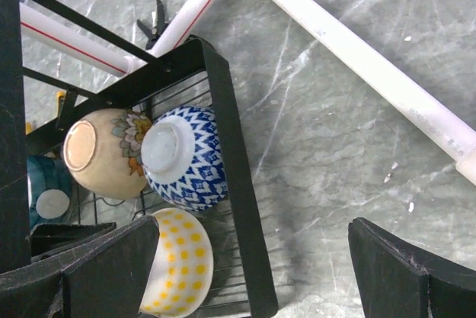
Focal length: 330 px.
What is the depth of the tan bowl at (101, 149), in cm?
37.7
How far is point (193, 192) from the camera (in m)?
0.320
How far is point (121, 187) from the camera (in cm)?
36.5
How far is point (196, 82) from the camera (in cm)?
41.0
